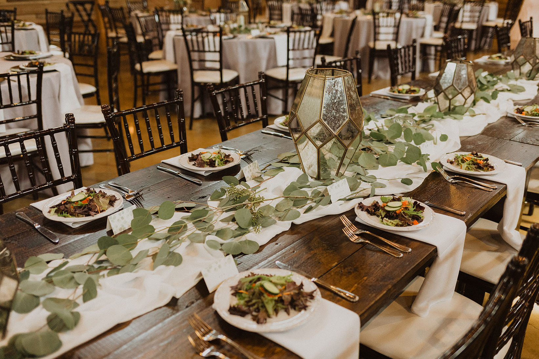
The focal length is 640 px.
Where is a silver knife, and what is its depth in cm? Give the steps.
Pixel: (321, 283)
Edge pixels: (275, 262), (359, 299)
Span in the image = sqrt((359 - 275)^2 + (299 - 262)^2) = 92 px
Actual span: about 19.4 cm
Distance = focal length * actual span / span in the image = 640 * 19.4 / 92 = 135.0 cm
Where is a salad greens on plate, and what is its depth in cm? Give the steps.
Pixel: (268, 297)
Edge pixels: (236, 298), (313, 294)
Span in the image = sqrt((313 - 236)^2 + (298 - 294)^2) = 77 px
Actual span: about 15.5 cm
Distance = focal length * actual span / span in the image = 640 * 15.5 / 77 = 128.8 cm
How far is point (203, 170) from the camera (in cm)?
193.9
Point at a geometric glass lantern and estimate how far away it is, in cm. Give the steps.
Pixel: (326, 122)
Edge pixels: (324, 179), (329, 69)
Span in the image = sqrt((329 - 324)^2 + (179 - 69)^2) = 110 px
Actual span: about 30.3 cm
Distance = focal length * actual span / span in the image = 640 * 30.3 / 110 = 176.3 cm
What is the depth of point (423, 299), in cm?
165.1
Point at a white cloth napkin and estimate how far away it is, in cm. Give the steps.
Pixel: (441, 264)
Edge pixels: (427, 315), (444, 216)
Span in the image = sqrt((444 - 427)^2 + (315 - 216)^2) = 100 px
Actual span: about 25.0 cm
Distance = focal length * actual span / span in the image = 640 * 25.0 / 100 = 160.0 cm
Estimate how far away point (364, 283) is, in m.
1.391
